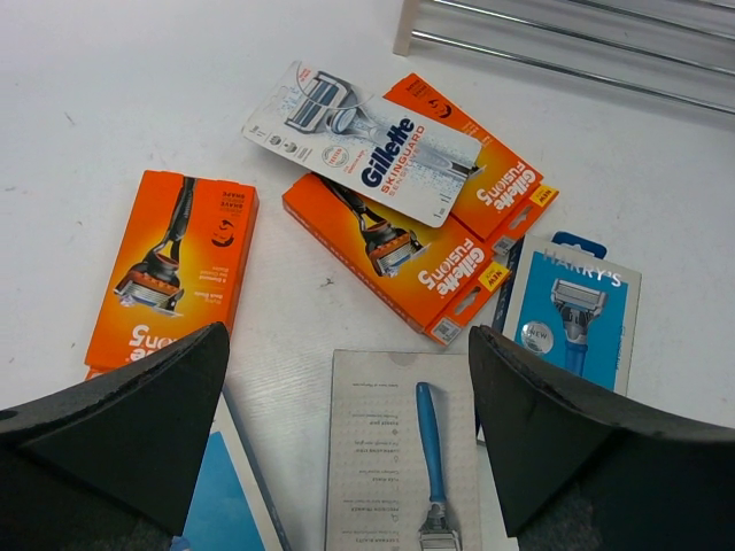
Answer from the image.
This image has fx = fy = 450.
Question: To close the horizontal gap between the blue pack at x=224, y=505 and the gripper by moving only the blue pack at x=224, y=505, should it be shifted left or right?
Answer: Right.

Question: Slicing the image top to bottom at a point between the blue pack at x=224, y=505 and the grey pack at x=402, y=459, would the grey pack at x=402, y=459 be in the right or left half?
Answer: Right.

